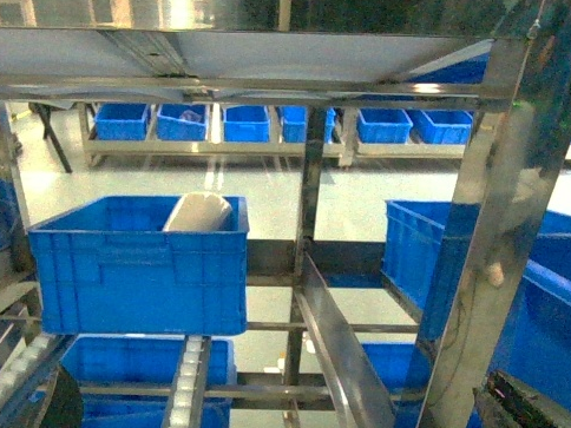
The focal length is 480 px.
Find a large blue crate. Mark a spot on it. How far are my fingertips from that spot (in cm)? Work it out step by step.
Where the fingertips would meet: pixel (281, 394), depth ≈ 10.0 cm
Large blue crate: pixel (116, 276), depth ≈ 70.3 cm
Forward = object depth - fingertip depth = 70.3 - 10.0 = 60.3 cm
Right of the fingertips ≈ -19.1 cm
Down from the fingertips ≈ -3.8 cm
Total distance = √(forward² + right² + down²) = √(60.3² + (-19.1)² + (-3.8)²) = 63.4 cm
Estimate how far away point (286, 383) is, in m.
1.311
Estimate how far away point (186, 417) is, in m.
0.556
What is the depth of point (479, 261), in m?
0.286
